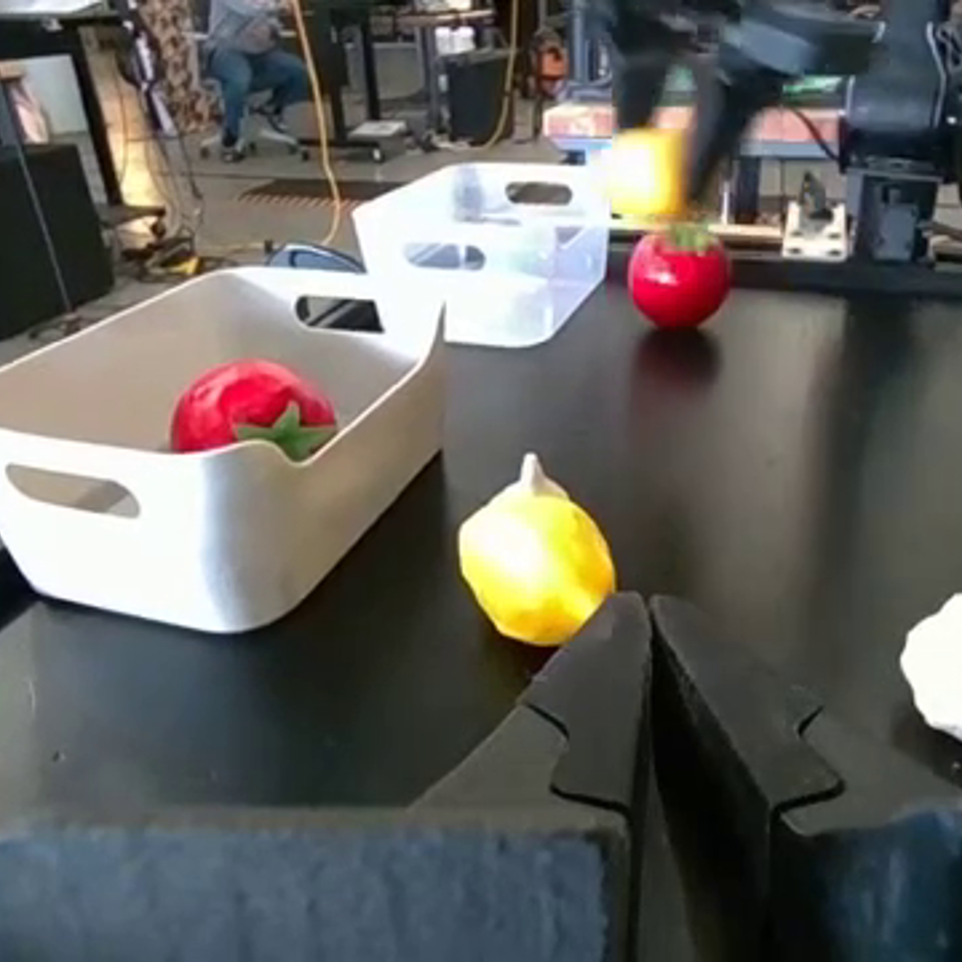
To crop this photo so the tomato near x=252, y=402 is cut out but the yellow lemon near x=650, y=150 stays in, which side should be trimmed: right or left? left
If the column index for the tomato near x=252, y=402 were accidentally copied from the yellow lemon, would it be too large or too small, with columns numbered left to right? too large
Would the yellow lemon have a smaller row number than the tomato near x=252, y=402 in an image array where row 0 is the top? yes
